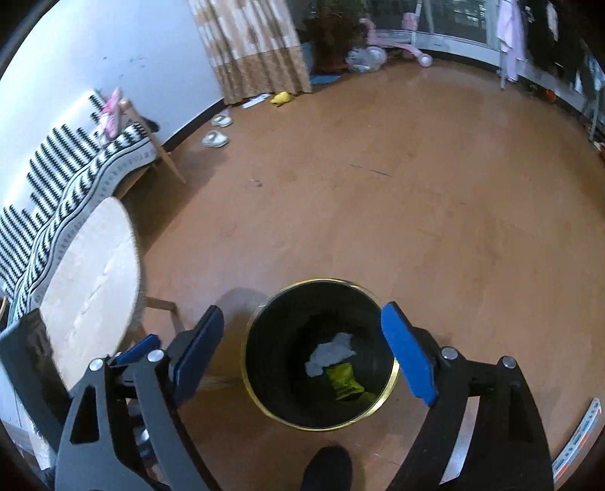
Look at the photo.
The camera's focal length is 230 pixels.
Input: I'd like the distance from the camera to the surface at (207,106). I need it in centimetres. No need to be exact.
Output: Maybe 170 centimetres.
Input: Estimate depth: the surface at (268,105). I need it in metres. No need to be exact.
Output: I'd say 1.51 metres.
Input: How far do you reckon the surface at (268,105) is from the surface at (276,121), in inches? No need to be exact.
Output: The distance is about 15 inches.
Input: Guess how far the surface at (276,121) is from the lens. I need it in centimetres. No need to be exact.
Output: The camera is 129 centimetres from the surface at (276,121).
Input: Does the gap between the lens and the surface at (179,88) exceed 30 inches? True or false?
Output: true
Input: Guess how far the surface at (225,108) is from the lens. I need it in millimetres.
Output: The depth is 1810 millimetres.
